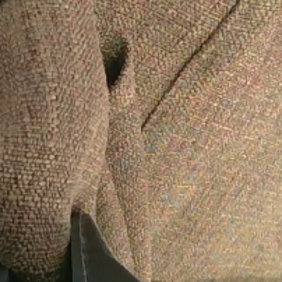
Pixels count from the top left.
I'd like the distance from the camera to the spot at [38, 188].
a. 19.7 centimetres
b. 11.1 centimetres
b. 11.1 centimetres
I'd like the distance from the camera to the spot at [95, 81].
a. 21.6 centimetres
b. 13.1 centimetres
b. 13.1 centimetres
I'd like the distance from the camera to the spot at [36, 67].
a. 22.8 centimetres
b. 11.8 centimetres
b. 11.8 centimetres
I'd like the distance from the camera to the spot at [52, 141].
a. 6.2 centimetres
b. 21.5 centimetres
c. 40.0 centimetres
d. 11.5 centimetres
d. 11.5 centimetres
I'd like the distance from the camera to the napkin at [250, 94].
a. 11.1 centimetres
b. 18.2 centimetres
b. 18.2 centimetres
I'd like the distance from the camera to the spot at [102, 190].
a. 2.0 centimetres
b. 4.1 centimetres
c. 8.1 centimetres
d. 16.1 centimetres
d. 16.1 centimetres
